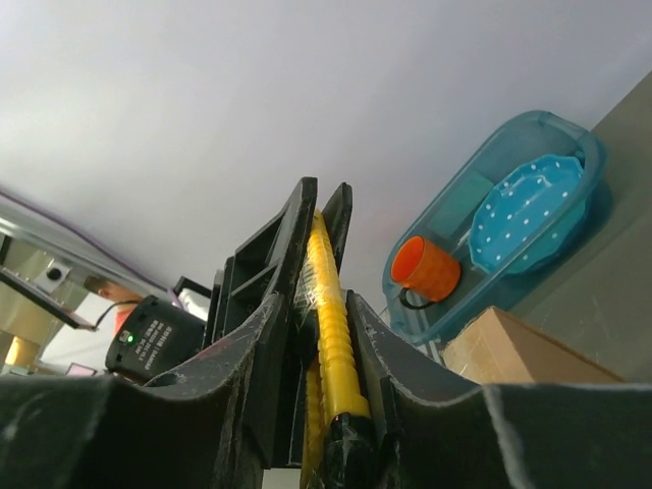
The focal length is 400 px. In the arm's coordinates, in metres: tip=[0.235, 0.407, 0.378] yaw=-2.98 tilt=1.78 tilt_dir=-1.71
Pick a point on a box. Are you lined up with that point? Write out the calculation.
Box: at (496, 350)
Going straight down, the gripper lands at: (315, 302)
Offset right in the image ≈ -0.018 m (measured in the arm's xy plane; from this camera angle, the point appears right of the landing spot)
Offset up in the image ≈ 0.097 m (measured in the arm's xy plane; from this camera angle, the point appears below the landing spot)
Image right, in the arm's axes = (cos(yaw), sin(yaw)) = (cos(-2.98), sin(-2.98)) = (-0.987, -0.161)
Image up, in the arm's axes = (-sin(yaw), cos(yaw)) = (0.161, -0.987)
Move = offset right × image right + offset up × image up = -0.018 × (-0.987, -0.161) + 0.097 × (0.161, -0.987) = (0.033, -0.093) m
Target = tip + move = (0.235, 0.407) + (0.033, -0.093) = (0.268, 0.314) m
Distance to move = √(0.033² + (-0.093)²) = 0.099 m
Lined up (within 0.02 m)? 0.099 ≥ 0.02, so no
